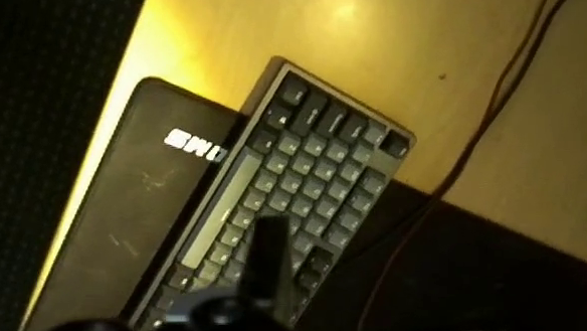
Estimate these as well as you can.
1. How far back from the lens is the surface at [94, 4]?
134.5 centimetres
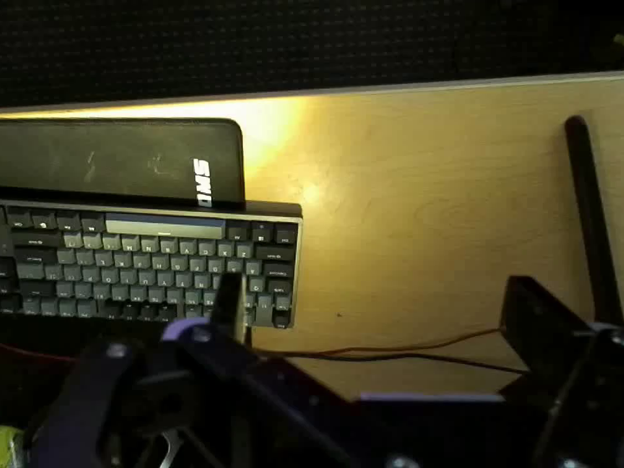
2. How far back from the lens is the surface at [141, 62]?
118.1 centimetres
